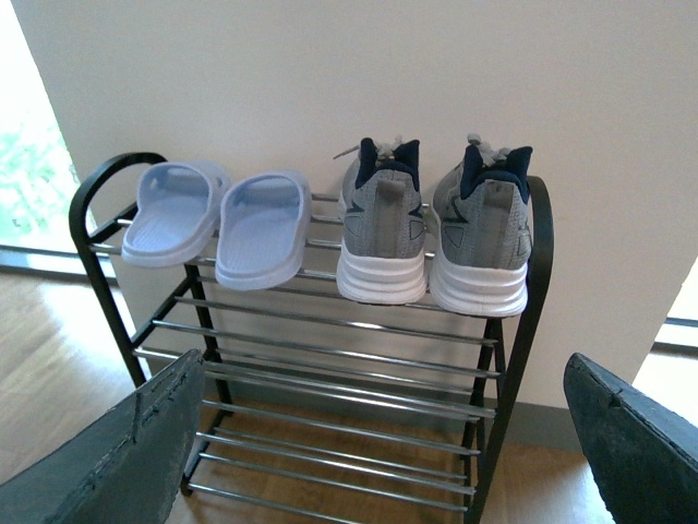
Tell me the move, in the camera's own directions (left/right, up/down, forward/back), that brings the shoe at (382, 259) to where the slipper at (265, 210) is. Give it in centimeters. left 12.6, up 5.9, forward 12.3
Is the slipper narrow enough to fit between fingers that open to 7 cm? no
